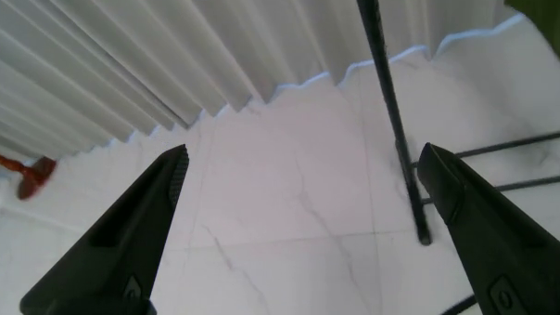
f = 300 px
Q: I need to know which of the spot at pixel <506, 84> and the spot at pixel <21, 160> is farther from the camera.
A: The spot at pixel <21, 160>
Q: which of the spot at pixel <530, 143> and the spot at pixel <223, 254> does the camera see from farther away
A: The spot at pixel <223, 254>
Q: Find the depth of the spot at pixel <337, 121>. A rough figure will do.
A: 131 cm
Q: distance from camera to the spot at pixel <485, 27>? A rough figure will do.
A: 120 cm
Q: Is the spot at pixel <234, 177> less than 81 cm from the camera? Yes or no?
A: No
